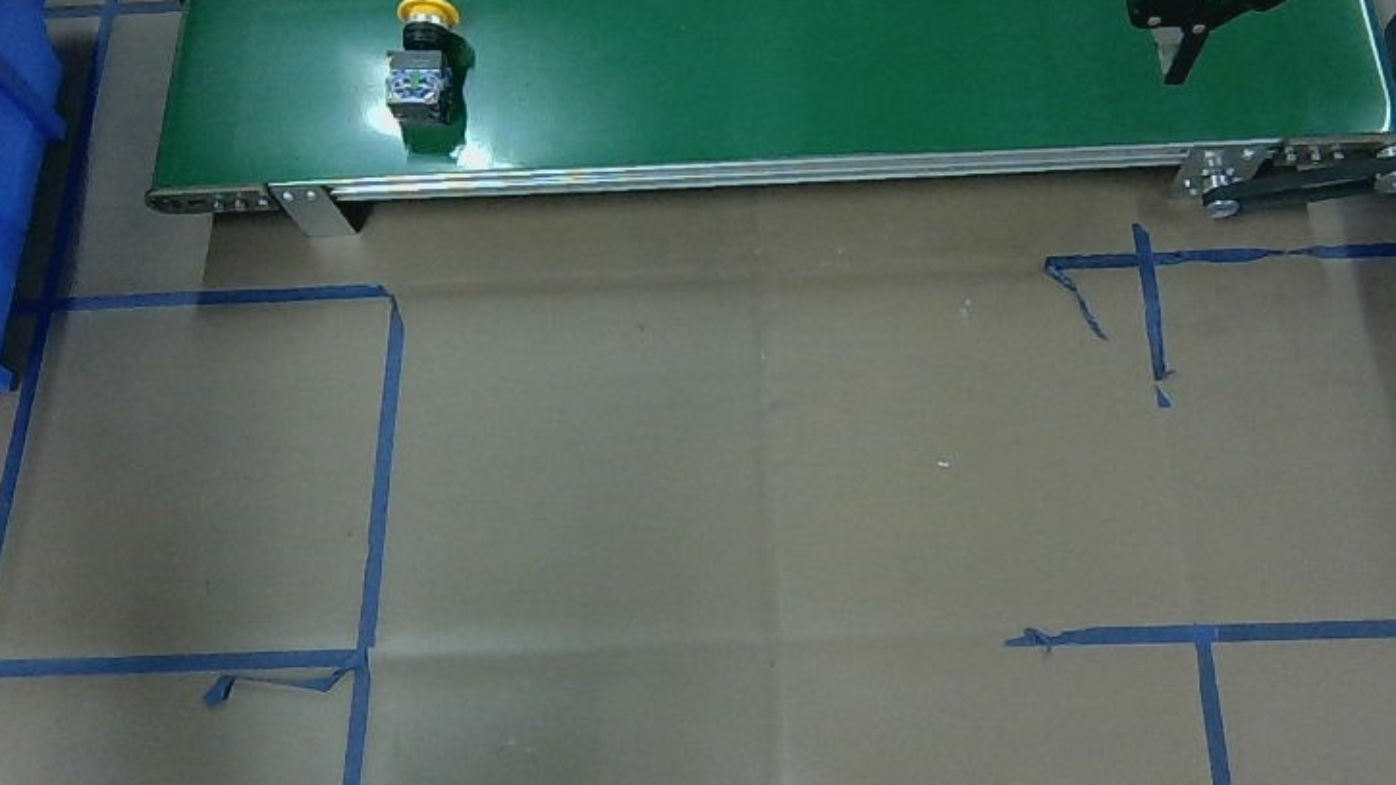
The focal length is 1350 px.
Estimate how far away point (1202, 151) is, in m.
0.838
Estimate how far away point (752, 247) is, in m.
0.895
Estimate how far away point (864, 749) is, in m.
0.761
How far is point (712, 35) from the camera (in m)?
0.884
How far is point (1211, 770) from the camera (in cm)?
74.6
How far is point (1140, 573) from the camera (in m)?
0.795
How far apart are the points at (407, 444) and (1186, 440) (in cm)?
48.5
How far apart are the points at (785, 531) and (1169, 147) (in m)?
0.336
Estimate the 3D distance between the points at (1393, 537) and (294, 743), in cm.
65.4
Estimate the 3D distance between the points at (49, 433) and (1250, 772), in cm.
75.7
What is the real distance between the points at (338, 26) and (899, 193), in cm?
39.3
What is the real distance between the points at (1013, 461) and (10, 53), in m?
0.702
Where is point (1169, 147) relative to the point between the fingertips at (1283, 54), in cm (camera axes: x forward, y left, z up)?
29.7, -5.0, -0.4
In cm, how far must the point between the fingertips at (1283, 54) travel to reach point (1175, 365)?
33.8
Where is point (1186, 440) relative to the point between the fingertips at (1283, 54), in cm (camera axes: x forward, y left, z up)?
28.7, -5.7, -18.6
